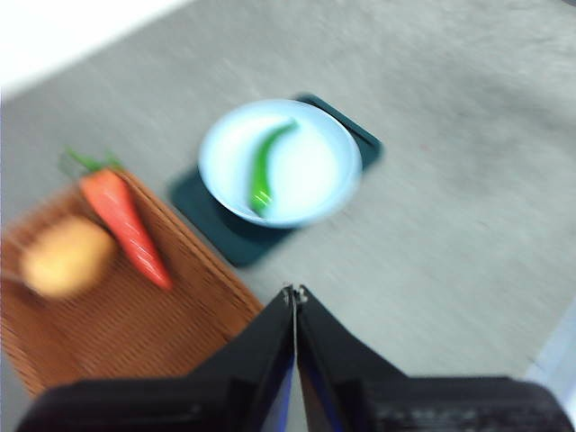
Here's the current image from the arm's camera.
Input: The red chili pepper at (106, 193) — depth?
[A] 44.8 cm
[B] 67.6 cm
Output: A
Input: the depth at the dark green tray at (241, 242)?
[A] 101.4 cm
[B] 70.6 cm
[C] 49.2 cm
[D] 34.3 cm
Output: C
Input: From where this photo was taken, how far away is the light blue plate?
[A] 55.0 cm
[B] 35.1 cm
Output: A
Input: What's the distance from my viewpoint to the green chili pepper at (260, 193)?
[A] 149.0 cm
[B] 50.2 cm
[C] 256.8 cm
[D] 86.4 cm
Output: B
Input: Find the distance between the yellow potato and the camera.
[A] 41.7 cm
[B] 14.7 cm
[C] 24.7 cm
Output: A
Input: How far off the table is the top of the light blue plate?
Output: 2.4 cm.
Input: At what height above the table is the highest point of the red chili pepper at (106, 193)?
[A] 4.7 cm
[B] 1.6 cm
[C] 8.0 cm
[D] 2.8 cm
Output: C
